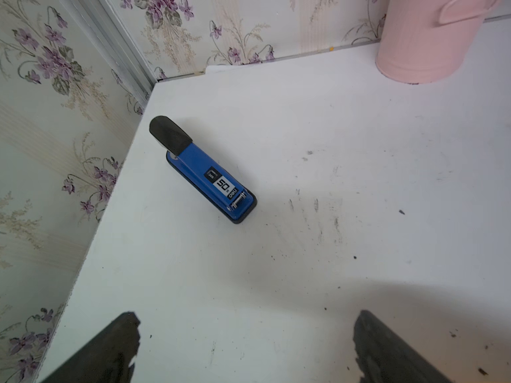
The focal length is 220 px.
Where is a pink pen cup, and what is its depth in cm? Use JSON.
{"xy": [420, 41], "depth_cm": 22.7}
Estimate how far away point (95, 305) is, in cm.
24.6
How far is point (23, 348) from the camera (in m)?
0.261
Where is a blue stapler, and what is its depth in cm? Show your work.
Pixel: (204, 172)
Endpoints: (150, 123), (249, 214)
Apparent size = sqrt((249 - 150)^2 + (214 - 123)^2) = 134 px
Real size: about 15.4 cm
Distance = focal length * real size / apparent size = 220 * 15.4 / 134 = 25.3 cm
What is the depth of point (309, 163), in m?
0.254
